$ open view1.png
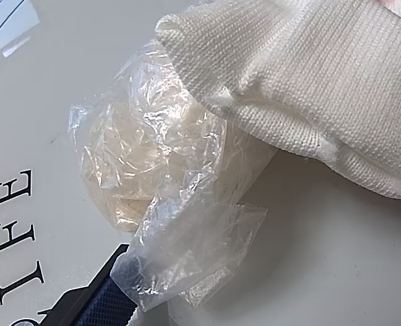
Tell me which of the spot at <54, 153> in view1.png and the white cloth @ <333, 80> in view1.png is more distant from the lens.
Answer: The spot at <54, 153> in view1.png
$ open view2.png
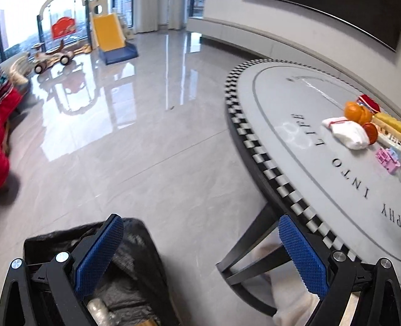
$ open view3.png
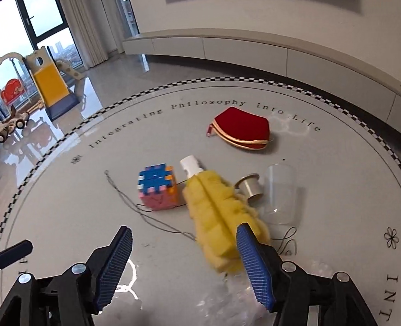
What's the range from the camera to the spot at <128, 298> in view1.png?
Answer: ~4.0 inches
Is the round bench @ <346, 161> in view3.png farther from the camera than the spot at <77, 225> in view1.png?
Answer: Yep
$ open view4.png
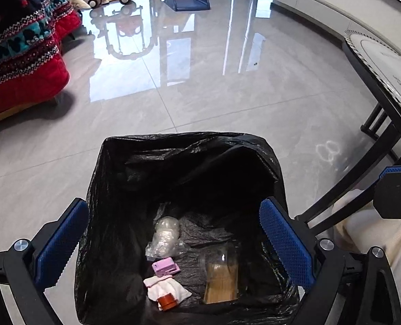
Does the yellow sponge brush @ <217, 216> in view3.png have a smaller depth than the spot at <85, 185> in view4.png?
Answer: Yep
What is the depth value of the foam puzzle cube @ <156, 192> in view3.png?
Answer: ~8.0 inches
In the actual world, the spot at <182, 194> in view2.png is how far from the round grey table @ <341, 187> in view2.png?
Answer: ~21.0 inches
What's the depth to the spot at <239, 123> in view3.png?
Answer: ~11.1 inches
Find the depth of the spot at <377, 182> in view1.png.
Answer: ~3.3 inches
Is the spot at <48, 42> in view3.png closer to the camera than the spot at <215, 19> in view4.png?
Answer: Nope
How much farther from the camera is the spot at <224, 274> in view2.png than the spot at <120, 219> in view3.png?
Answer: 9.9 inches
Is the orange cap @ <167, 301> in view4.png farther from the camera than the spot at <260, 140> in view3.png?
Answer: Yep
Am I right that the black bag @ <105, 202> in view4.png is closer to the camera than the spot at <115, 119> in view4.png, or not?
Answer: Yep
